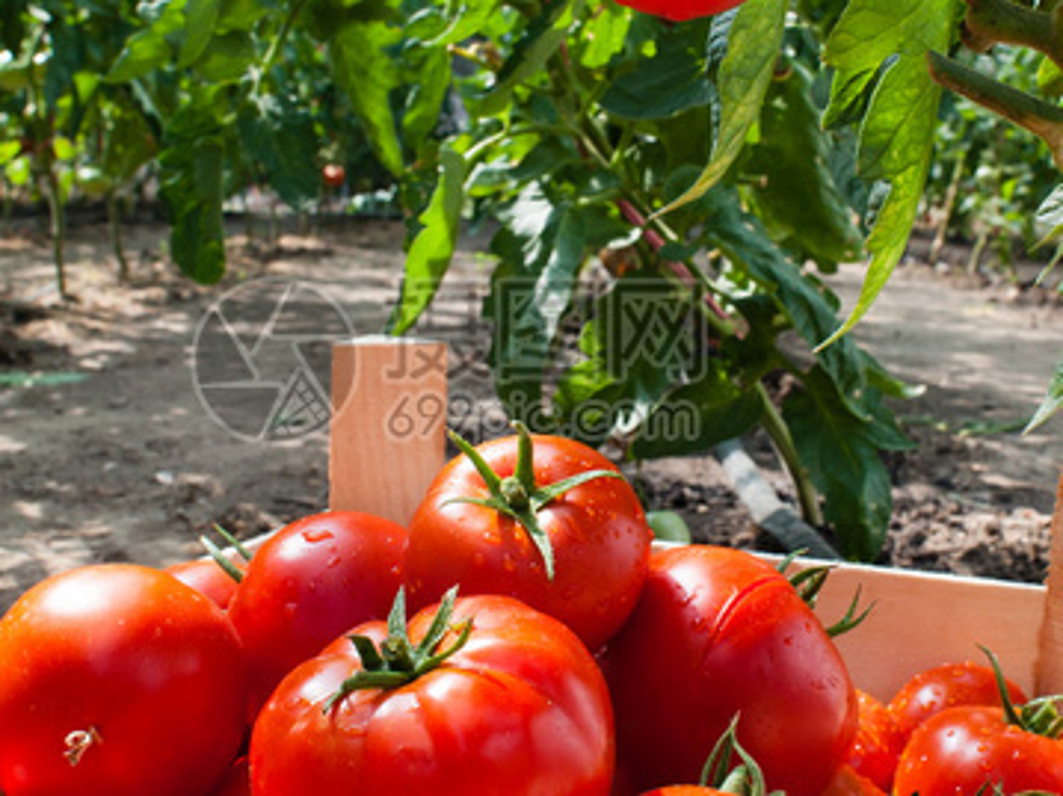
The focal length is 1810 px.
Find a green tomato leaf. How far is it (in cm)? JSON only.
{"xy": [895, 167], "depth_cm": 44.8}
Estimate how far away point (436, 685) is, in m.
0.436
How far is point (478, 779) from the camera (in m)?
0.423
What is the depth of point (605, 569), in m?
0.508
